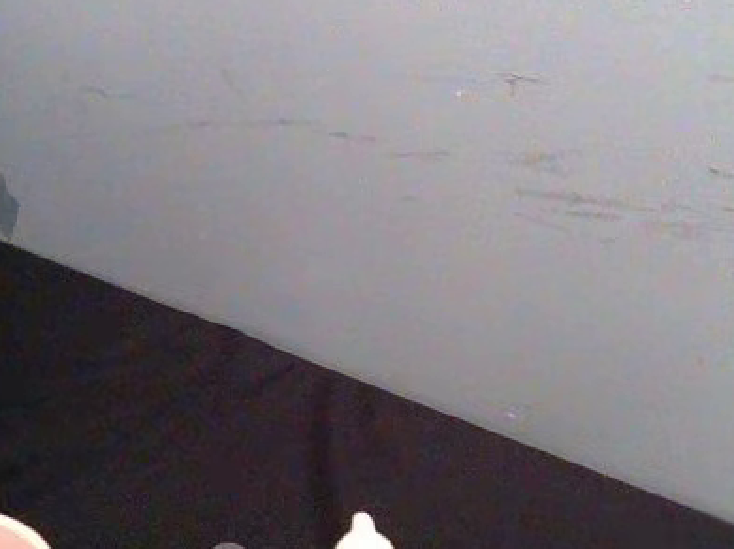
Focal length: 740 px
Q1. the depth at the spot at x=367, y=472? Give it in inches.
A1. 17.3

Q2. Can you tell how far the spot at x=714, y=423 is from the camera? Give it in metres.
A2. 0.395

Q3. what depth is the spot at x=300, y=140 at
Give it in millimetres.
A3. 512

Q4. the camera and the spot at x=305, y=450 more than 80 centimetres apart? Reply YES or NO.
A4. NO.

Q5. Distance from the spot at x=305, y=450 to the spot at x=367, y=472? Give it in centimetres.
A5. 4.5

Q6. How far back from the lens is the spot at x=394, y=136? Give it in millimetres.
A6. 465

